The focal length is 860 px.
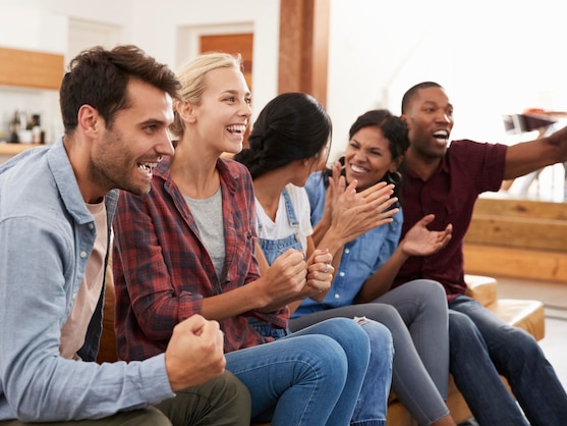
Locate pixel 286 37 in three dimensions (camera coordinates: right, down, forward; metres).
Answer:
(0.02, -1.40, 6.84)

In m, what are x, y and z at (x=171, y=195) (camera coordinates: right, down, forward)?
(-0.27, -0.04, 2.08)

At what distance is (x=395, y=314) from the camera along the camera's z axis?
8.58ft

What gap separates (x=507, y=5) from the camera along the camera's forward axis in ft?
33.1

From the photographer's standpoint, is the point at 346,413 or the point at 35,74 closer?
the point at 346,413

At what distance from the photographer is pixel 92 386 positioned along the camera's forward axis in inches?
58.6

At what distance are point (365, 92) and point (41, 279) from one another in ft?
21.4

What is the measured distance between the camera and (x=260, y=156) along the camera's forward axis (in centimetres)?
260

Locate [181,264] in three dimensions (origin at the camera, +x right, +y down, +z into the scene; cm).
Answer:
(-25, 12, 208)

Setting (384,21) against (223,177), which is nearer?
(223,177)

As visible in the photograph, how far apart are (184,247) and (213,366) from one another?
2.00ft

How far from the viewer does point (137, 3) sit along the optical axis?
337 inches

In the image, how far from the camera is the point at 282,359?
1.97 metres

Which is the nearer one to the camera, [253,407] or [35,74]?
[253,407]

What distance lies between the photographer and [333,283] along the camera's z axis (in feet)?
9.37

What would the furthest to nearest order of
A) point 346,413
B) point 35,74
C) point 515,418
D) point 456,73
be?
point 456,73, point 35,74, point 515,418, point 346,413

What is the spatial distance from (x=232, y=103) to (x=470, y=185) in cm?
125

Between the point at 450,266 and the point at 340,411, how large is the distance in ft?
4.05

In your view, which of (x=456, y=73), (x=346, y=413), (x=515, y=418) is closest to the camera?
(x=346, y=413)

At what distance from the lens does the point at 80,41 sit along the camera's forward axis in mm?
8397

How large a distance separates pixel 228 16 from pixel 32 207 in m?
6.64

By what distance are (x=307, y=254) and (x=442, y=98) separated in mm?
966

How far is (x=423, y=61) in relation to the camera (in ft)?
28.6
